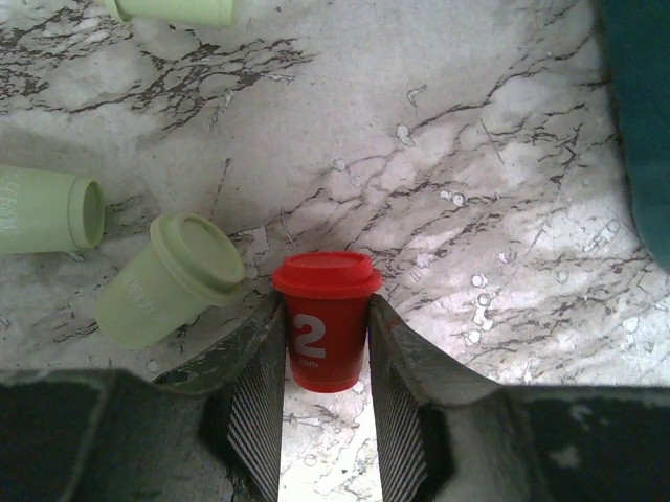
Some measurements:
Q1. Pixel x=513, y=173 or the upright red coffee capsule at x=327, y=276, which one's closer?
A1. The upright red coffee capsule at x=327, y=276.

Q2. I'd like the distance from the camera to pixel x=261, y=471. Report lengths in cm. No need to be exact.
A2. 7 centimeters.

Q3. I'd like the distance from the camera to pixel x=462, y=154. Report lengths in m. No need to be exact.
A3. 0.16 meters.

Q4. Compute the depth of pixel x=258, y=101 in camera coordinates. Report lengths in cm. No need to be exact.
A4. 15 centimeters.

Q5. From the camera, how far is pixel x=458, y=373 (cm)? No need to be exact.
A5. 8 centimeters.

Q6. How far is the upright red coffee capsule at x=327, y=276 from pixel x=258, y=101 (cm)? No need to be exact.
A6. 7 centimeters.

